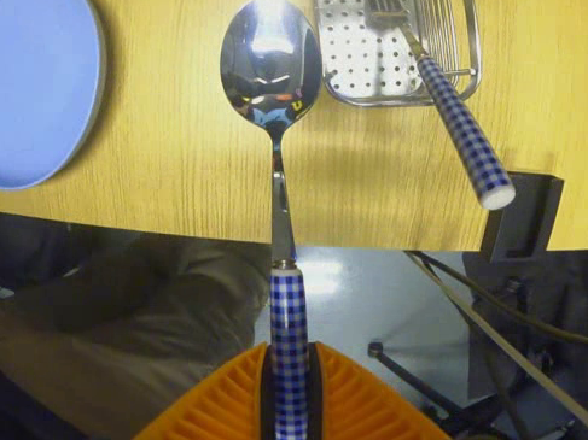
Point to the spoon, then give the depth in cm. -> (x=273, y=107), 14.7 centimetres
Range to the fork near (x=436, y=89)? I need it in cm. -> 15.1 centimetres.
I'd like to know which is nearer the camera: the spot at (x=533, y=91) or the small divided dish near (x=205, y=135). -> There isn't a small divided dish in this view.
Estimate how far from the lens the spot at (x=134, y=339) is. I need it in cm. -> 39.3 centimetres.
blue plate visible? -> Yes.
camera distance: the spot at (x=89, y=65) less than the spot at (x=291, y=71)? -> No.
